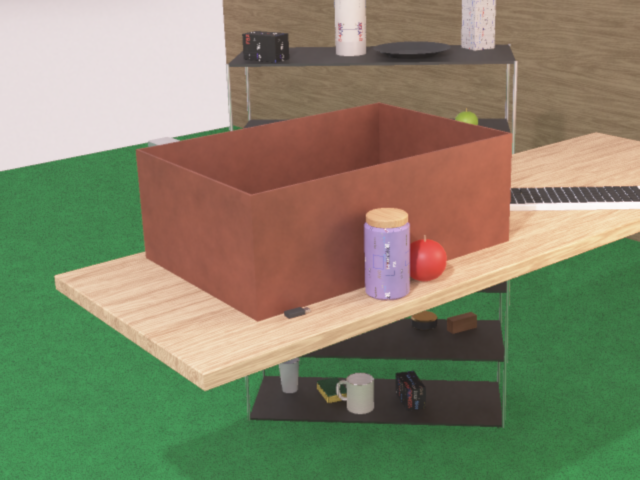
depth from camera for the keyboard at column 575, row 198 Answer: 2.22 m from the camera.
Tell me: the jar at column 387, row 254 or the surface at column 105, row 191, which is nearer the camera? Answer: That's the jar at column 387, row 254.
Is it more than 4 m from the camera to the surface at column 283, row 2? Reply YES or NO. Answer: YES
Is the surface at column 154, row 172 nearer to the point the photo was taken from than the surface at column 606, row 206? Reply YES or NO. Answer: YES
